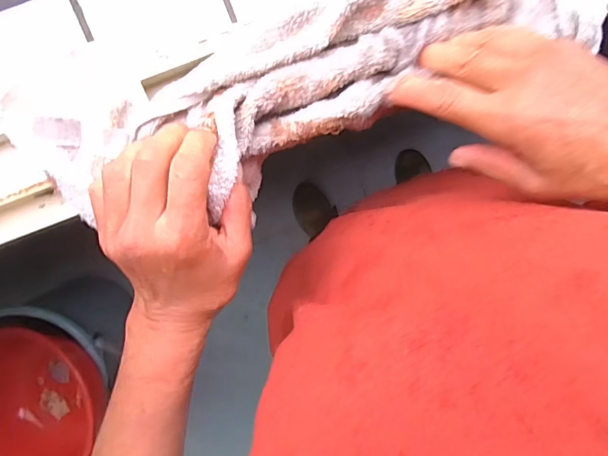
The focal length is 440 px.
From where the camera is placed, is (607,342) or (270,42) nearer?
(607,342)

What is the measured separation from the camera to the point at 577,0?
0.845 feet

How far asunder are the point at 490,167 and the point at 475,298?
0.10 m

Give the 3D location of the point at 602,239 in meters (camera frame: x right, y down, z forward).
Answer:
(0.144, 0.005, 0.205)

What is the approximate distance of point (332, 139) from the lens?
47.92 inches

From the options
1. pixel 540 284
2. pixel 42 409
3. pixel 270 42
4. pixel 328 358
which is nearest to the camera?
pixel 540 284

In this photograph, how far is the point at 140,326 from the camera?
1.034ft

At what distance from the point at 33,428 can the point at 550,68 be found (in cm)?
122.6

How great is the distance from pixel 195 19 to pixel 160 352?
24.2 cm

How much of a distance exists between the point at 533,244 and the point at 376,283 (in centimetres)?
9.8

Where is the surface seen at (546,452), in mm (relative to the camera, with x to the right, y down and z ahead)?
(86, 79, 157)

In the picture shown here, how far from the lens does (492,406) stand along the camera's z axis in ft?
0.58

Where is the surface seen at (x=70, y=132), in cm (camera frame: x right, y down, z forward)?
(-14.6, -6.1, 28.2)

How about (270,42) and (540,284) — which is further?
(270,42)

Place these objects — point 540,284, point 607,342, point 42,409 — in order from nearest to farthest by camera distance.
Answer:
point 607,342 → point 540,284 → point 42,409

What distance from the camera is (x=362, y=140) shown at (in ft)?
3.98

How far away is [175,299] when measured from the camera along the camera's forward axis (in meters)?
0.30

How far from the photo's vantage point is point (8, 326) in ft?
3.33

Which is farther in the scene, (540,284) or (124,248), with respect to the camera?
(124,248)

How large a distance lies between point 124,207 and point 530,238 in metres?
0.23

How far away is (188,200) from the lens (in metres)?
0.25

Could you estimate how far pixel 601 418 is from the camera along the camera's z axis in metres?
0.15

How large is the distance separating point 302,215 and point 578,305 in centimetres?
108.3
